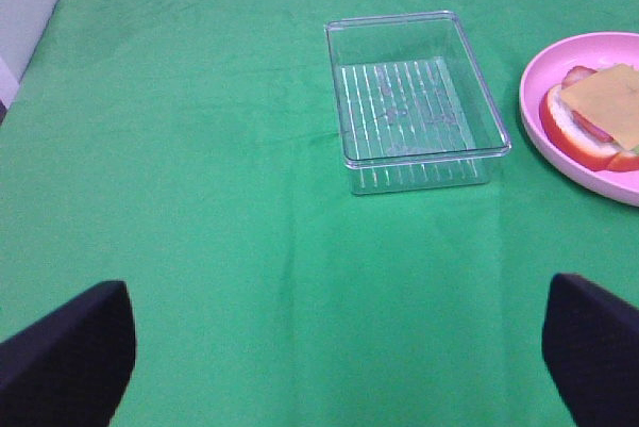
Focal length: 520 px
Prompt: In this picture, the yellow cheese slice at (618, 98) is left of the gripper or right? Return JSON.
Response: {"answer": "right"}

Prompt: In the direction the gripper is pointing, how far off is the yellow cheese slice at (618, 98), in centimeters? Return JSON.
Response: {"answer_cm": 36.0}

